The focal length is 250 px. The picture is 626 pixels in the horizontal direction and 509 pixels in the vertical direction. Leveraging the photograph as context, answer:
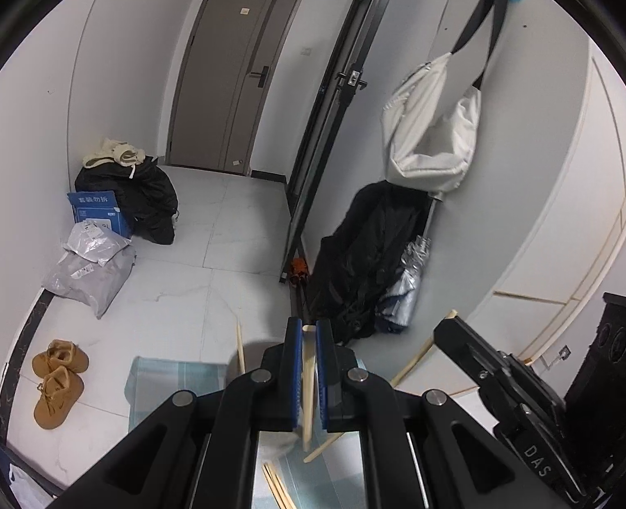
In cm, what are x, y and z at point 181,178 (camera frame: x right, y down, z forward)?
(-113.4, -67.1, 192.0)

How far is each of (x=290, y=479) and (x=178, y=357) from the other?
67.0 centimetres

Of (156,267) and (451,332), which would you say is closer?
(451,332)

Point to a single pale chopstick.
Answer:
[307,386]

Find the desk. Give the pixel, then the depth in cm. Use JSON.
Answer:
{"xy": [160, 370], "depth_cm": 33.8}

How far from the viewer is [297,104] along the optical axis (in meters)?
2.011

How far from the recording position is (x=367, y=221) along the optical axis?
0.521 metres

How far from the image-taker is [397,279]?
50.9 cm

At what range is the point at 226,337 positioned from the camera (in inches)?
35.72

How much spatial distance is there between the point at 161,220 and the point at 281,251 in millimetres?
711

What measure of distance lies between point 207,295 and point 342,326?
0.706 metres

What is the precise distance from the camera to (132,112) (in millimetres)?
1188

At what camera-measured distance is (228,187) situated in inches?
79.61

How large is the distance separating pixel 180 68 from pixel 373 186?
7.188 ft

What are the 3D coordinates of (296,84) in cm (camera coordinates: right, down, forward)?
(-14.0, -152.2, 189.1)

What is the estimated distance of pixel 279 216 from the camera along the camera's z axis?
1.853 meters

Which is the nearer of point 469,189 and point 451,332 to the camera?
point 451,332

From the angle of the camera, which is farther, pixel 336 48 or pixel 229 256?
pixel 336 48

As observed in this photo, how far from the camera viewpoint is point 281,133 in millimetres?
2171
